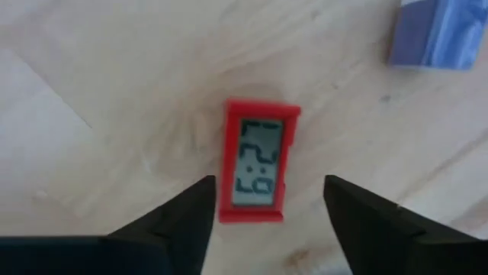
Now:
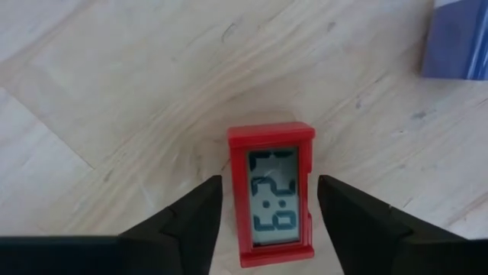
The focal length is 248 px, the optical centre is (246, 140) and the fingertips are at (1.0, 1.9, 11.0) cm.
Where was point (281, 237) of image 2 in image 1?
[258, 200]
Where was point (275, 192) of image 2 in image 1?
[259, 159]
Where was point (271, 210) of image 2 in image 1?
[253, 175]
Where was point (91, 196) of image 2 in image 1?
[92, 159]
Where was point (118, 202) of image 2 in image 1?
[117, 165]
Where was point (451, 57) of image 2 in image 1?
[412, 50]
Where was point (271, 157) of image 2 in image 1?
[260, 127]
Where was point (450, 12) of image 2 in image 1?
[412, 11]
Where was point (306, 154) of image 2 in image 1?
[290, 129]
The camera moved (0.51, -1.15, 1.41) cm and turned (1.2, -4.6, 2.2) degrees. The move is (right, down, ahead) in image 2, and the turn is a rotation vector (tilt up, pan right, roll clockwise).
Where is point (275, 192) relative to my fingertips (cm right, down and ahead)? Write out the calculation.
Match in image 1: (259, 159)
Lens distortion: small
Corrected for the turn = (259, 159) rotated by (-1.2, 4.6, -2.2) degrees = (280, 163)
Parallax in y = 163 − 192 = -29 px
Pixels from centre = 163 − 140 = 23 px
Depth = (focal length × move down − pixels from centre × move ahead) / parallax = (248 × (-1.15) − 23 × 1.41) / (-29) = (-285.2 − 32.43) / (-29) = -317.63 / (-29) = 11.0 cm
Right of the camera = (x − centre x) × depth / focal length = (275 − 246) × 11.0 / 248 = 1.3 cm
Down from the camera = (y − centre y) × depth / focal length = (192 − 140) × 11.0 / 248 = 2.3 cm
From the fingertips = (right, down, depth) − fingertips = (1.3, 2.3, 11.0) − (1.0, 1.9, 11.0) = (0.3, 0.4, 0.0) cm
Would closing now pinch that exact spot? yes
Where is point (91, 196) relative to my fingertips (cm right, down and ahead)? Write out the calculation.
Match in image 1: (92, 159)
Lens distortion: small
Corrected for the turn = (92, 159) rotated by (-1.2, 4.6, -2.2) degrees = (119, 169)
Parallax in x = 119 − 91 = 28 px
Pixels from centre = 119 − 246 = -127 px
Depth = (focal length × move right − pixels from centre × move ahead) / parallax = (248 × 0.51 − (-127) × 1.41) / 28 = (126.48 − (-179.07)) / 28 = 305.55 / 28 = 10.9 cm
Right of the camera = (x − centre x) × depth / focal length = (91 − 246) × 10.9 / 248 = -6.8 cm
Down from the camera = (y − centre y) × depth / focal length = (196 − 140) × 10.9 / 248 = 2.5 cm
From the fingertips = (right, down, depth) − fingertips = (-6.8, 2.5, 10.9) − (1.0, 1.9, 11.0) = (-7.8, 0.6, -0.1) cm
Would closing now pinch that exact spot? no
